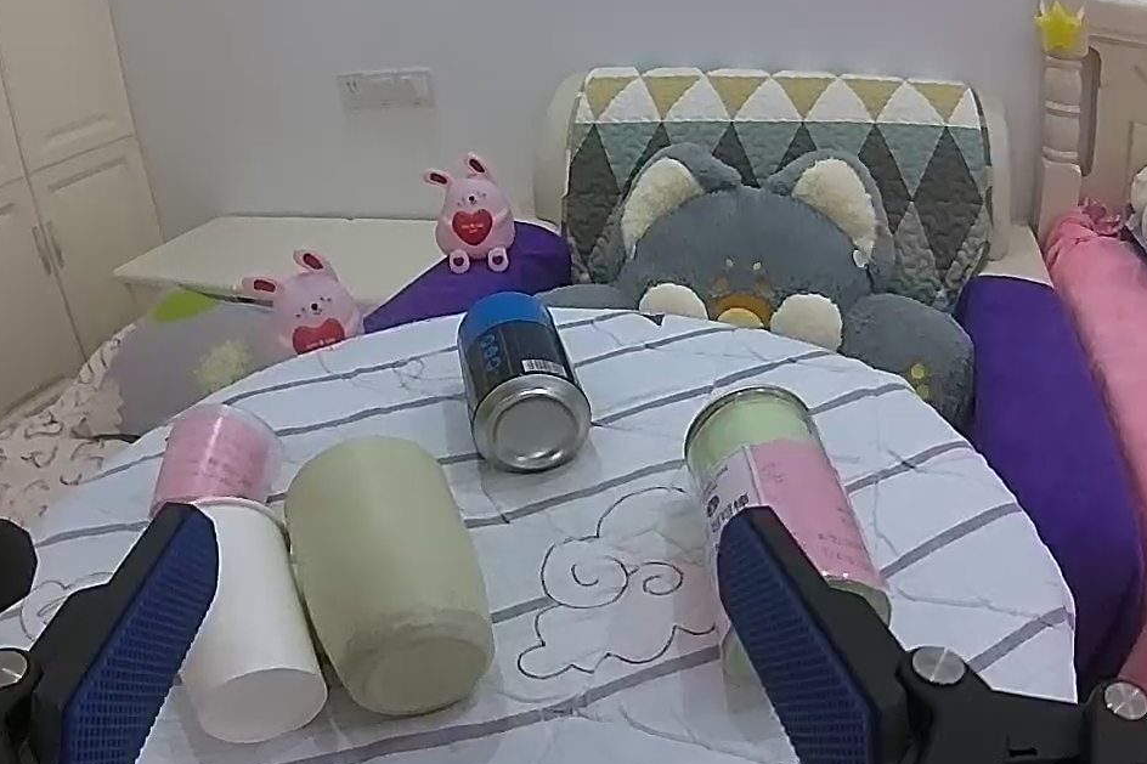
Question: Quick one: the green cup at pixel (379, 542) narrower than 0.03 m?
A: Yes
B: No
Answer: B

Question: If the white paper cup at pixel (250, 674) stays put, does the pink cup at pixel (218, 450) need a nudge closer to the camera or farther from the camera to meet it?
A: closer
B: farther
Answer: A

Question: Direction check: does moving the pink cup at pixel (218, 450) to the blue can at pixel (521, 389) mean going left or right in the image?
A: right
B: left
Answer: A

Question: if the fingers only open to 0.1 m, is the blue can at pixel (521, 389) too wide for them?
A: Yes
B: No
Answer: B

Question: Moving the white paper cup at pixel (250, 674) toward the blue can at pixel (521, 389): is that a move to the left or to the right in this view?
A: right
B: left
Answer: A

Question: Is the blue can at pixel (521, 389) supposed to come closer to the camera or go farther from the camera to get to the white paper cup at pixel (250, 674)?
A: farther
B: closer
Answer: B

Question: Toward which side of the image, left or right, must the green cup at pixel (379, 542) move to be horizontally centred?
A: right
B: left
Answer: A

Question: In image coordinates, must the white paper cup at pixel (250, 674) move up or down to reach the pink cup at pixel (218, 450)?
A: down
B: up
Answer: B

